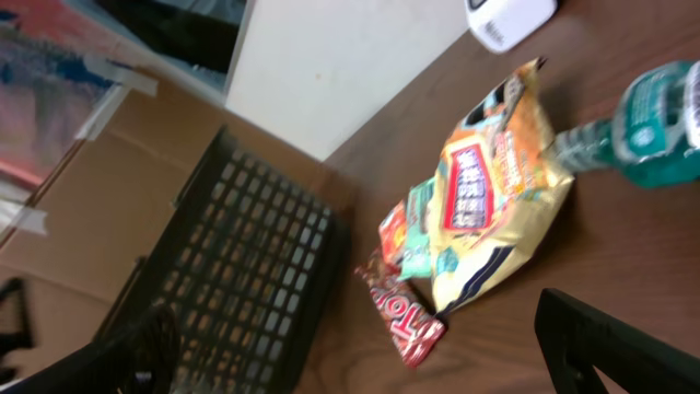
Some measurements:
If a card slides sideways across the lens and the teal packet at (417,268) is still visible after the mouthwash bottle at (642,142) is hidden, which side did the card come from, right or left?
right

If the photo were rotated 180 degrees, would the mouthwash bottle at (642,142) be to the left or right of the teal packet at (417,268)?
left

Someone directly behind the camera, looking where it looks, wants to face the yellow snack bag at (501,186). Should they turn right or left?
right

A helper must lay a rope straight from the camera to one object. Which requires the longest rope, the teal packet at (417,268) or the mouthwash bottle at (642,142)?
the teal packet

